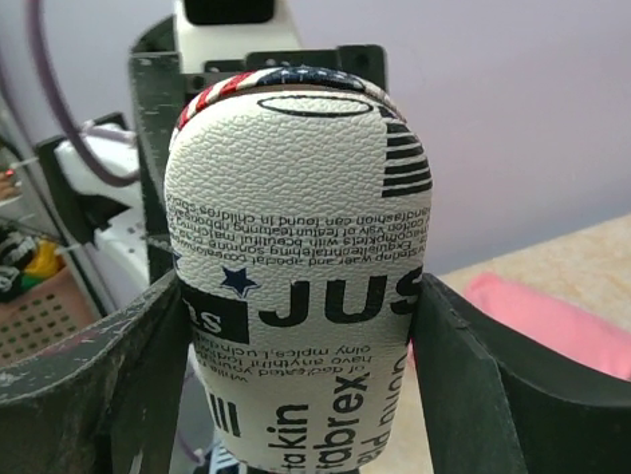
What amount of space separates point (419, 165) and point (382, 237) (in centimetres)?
1.8

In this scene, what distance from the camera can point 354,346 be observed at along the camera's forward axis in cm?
13.1

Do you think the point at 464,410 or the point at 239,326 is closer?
the point at 464,410

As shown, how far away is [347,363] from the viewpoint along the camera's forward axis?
0.134 m

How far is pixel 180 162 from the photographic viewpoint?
0.114m

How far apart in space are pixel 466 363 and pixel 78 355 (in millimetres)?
70

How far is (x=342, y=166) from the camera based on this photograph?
11.1 cm

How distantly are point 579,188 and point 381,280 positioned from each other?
2.700 feet

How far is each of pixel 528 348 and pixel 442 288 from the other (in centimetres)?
3.8

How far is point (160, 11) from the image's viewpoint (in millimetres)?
656

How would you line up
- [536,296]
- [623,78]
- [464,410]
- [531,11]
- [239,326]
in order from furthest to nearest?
[623,78] → [531,11] → [536,296] → [239,326] → [464,410]

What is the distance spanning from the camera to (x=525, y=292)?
2.180 ft

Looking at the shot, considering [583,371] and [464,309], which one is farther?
[464,309]

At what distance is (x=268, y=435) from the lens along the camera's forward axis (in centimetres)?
14.6

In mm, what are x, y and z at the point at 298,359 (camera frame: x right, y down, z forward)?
(-4, 30, 132)

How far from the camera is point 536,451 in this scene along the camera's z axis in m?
0.072

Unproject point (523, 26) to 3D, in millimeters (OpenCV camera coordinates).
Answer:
(295, -299, 723)

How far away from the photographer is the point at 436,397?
127mm

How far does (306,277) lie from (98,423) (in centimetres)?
5.3

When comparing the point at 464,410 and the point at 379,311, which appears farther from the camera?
the point at 379,311

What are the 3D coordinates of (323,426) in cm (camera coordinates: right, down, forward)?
(0.2, 5.1, 14.4)

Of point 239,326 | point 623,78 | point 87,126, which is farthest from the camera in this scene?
point 623,78
